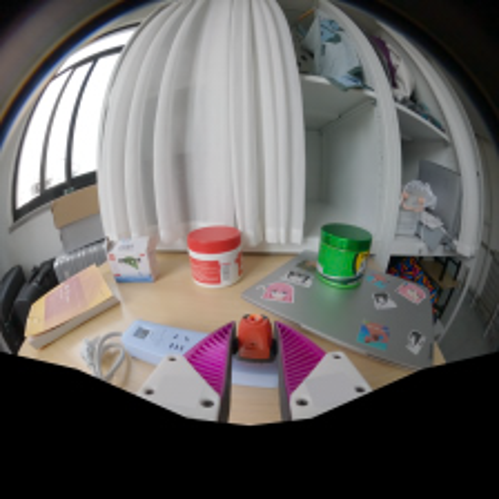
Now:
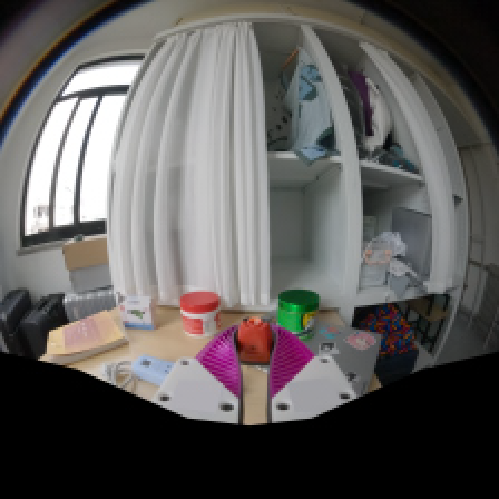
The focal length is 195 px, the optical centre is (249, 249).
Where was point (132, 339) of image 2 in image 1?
[125, 298]
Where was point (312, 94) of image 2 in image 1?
[336, 39]
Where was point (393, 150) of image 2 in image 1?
[419, 104]
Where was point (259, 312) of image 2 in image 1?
[288, 254]
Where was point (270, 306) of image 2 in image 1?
[303, 246]
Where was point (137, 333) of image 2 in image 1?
[131, 288]
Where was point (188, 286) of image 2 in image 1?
[197, 222]
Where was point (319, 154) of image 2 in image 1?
[354, 84]
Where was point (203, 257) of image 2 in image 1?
[218, 182]
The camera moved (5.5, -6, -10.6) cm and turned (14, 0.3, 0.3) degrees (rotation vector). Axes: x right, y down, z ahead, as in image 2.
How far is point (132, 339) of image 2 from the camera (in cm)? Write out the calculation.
Same point in image 1: (125, 298)
Lens distortion: too large to triangulate
Depth ≈ 37.2 cm
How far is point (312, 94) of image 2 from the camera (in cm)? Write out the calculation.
Same point in image 1: (336, 39)
Lens distortion: too large to triangulate
Depth ≈ 54.8 cm
